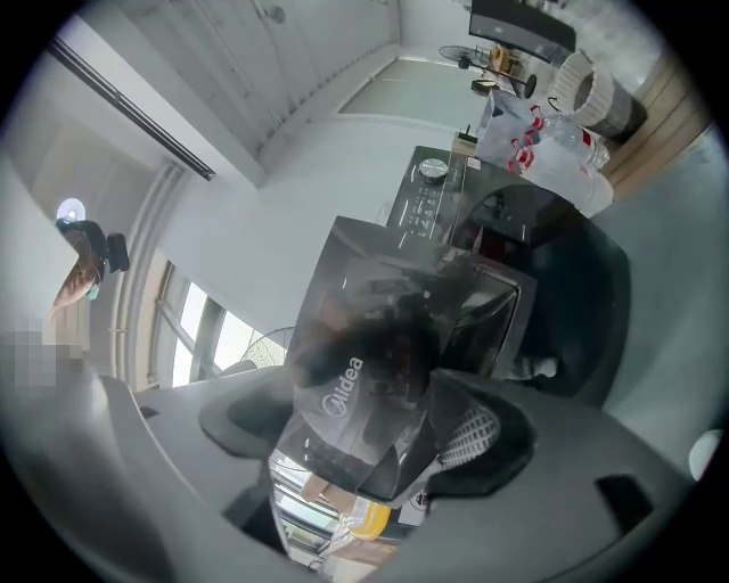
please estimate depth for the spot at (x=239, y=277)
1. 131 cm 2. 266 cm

1.

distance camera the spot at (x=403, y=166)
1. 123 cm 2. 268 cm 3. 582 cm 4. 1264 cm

1.

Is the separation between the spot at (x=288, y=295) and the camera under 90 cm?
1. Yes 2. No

2.

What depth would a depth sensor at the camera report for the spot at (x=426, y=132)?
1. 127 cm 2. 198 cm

1.

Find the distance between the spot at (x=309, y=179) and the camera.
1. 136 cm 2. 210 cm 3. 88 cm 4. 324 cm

1.

